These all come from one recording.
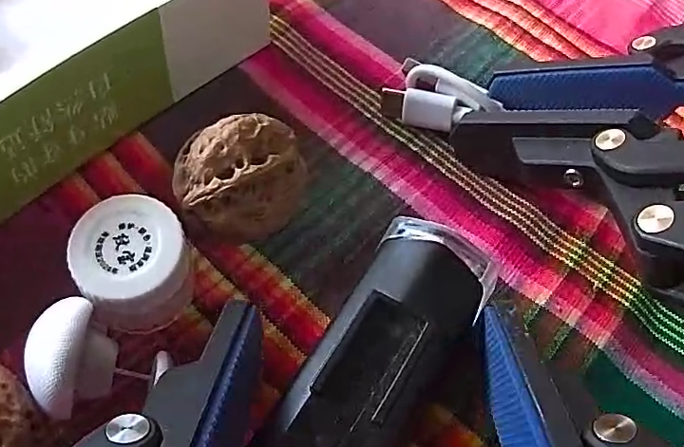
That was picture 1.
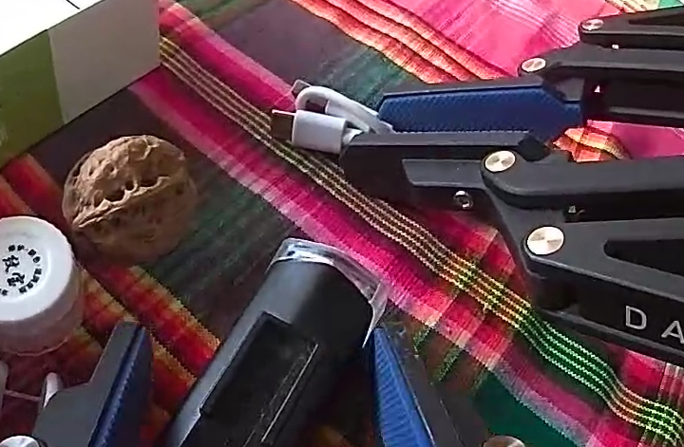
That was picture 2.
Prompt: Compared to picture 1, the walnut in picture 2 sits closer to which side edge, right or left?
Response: Left

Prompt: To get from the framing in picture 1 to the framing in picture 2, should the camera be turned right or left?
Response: Right

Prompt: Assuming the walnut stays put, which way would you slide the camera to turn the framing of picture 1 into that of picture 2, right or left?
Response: Right

